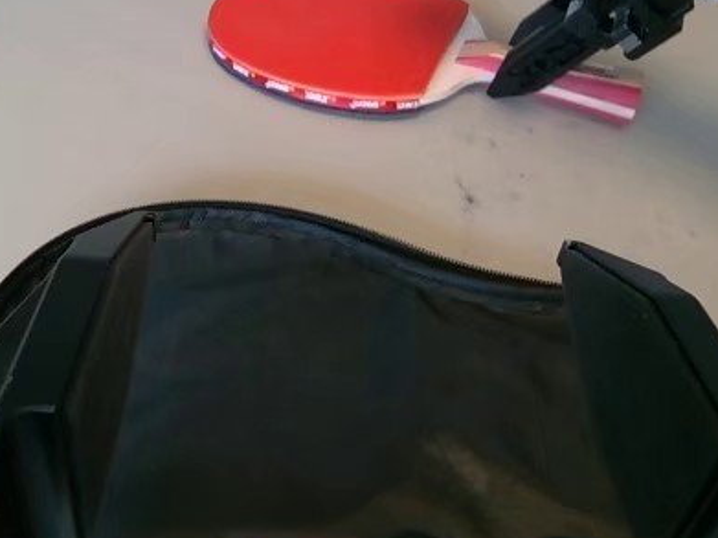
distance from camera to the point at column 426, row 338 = 10.5 inches
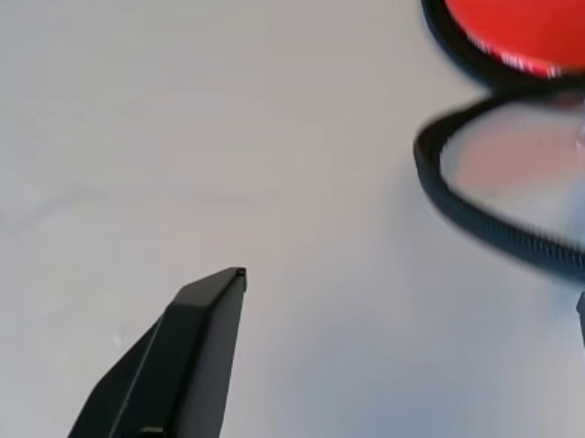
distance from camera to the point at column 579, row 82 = 10.6 inches
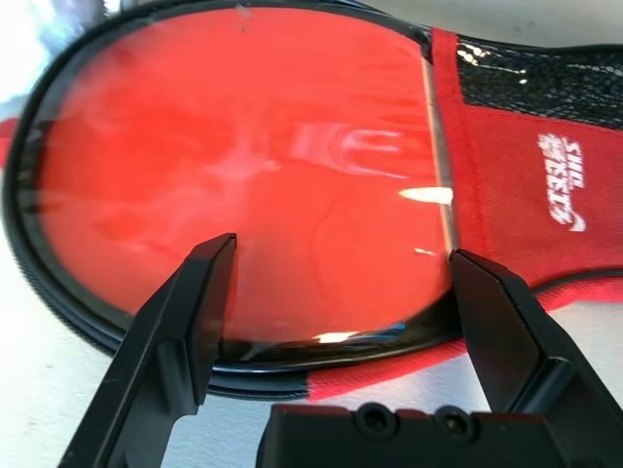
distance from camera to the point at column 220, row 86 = 5.9 inches
